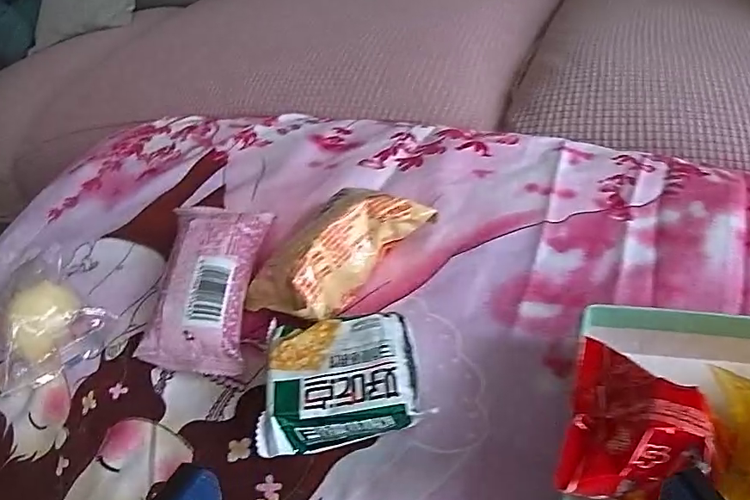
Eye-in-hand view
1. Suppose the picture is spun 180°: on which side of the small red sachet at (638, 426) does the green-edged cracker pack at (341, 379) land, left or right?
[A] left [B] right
B
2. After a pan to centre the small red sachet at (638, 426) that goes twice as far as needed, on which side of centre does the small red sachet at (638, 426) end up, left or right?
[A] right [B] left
B
